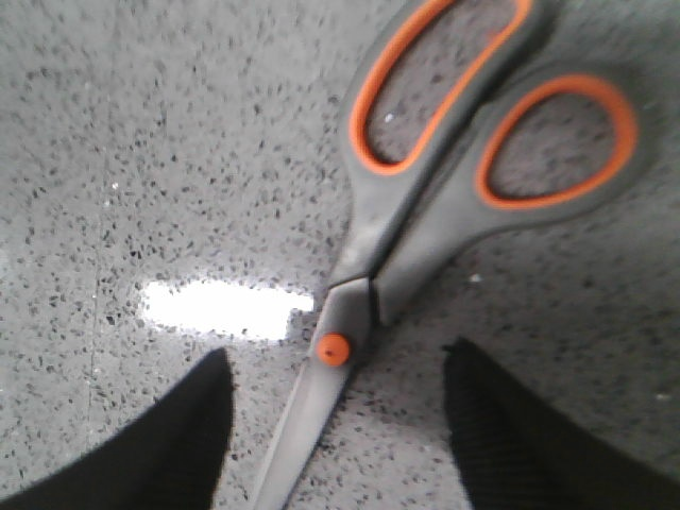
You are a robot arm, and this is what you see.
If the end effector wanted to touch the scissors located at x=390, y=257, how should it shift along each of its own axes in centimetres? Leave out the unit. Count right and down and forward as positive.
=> 1, -1, 5
